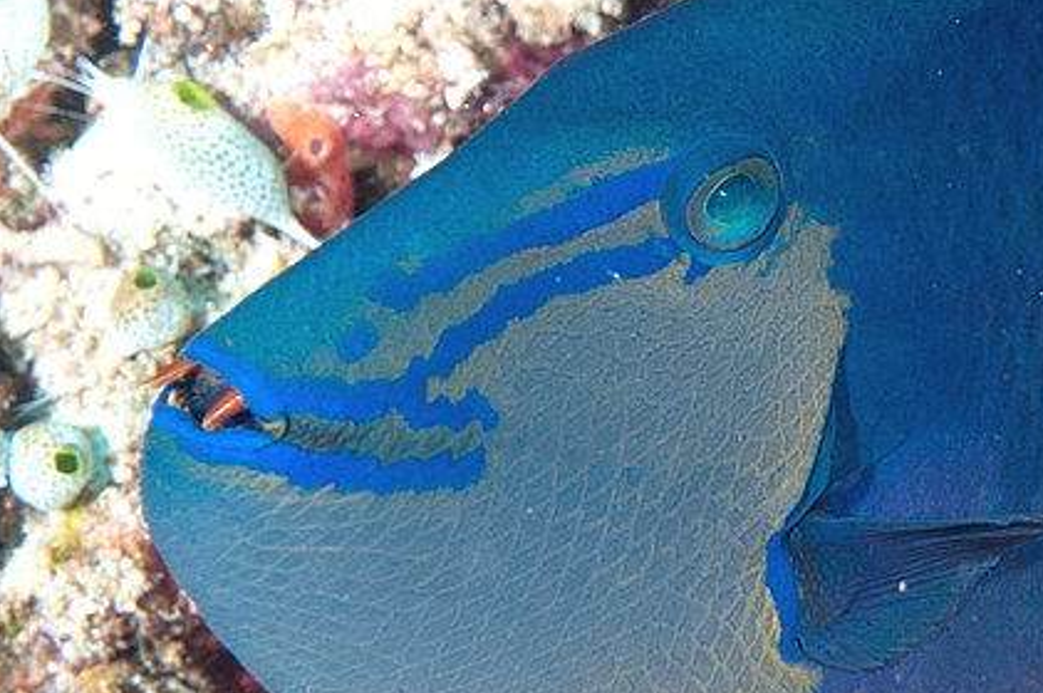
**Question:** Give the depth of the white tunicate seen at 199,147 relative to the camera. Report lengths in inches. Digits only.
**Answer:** 8.6

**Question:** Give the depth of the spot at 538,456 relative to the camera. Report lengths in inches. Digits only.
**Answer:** 4.8

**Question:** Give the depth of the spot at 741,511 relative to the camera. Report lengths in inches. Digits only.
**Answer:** 4.9

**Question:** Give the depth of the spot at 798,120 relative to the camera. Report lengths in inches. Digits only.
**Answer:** 4.9

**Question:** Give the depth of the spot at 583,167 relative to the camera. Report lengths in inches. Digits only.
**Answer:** 4.7

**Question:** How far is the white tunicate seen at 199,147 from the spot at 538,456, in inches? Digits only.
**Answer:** 4.2

